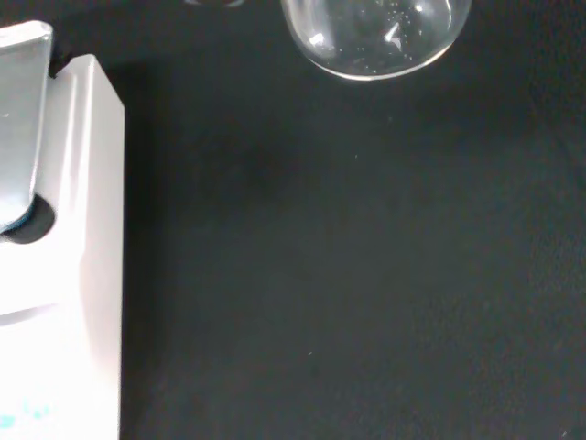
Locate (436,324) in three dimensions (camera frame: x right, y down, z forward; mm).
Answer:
(72, 53, 287)

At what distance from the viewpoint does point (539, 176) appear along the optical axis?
32.9cm

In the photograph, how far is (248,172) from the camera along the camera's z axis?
1.186 ft

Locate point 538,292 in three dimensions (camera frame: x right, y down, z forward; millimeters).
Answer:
(125, 37, 290)

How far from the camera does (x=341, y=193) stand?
0.342m

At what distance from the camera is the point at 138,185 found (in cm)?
36.7

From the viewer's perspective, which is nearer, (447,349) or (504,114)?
(447,349)

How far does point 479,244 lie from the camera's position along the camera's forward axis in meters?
0.310

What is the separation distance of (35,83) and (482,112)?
0.891 feet

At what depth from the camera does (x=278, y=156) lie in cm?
36.6

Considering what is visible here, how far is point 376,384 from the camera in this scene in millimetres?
274

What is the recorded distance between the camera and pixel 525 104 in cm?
36.1

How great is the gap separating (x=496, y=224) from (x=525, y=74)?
123 mm

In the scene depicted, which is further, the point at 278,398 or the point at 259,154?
the point at 259,154

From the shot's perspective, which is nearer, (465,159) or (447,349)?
(447,349)

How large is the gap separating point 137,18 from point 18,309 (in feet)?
0.976

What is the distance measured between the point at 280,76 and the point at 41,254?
0.701 feet

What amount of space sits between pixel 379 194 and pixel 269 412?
142 mm

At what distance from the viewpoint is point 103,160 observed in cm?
33.5

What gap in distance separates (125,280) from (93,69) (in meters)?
0.137

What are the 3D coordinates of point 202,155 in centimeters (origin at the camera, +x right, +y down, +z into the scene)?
(-6.2, -4.4, 37.5)
